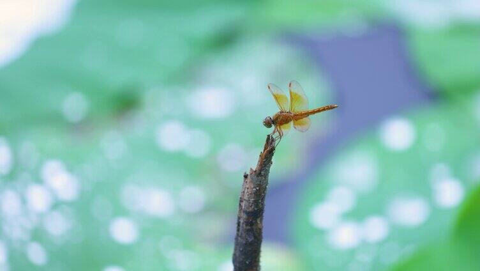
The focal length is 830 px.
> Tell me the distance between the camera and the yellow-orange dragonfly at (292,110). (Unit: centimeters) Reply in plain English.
About 31.6cm from the camera.
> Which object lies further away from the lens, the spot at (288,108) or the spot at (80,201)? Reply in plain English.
The spot at (80,201), it's more distant.
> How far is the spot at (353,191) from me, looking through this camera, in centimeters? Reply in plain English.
Somewhere near 46.5cm.
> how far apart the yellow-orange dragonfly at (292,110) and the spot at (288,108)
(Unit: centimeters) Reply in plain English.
Best guess: 0.2cm.
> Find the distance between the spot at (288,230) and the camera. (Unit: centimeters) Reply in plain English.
Close to 45.9cm.
